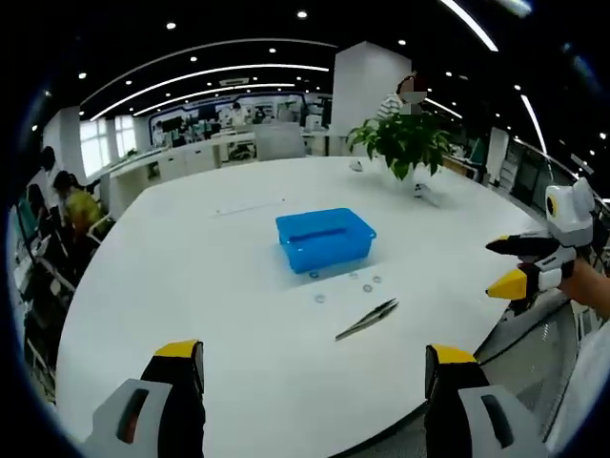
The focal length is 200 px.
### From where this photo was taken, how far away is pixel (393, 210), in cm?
57.0 centimetres

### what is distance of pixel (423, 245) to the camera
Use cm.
43.0 centimetres

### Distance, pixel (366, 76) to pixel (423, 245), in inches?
119.4 inches

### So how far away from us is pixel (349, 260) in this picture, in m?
0.380 metres

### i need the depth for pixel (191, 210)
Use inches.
21.1 inches

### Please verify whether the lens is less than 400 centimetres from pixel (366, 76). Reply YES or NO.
YES

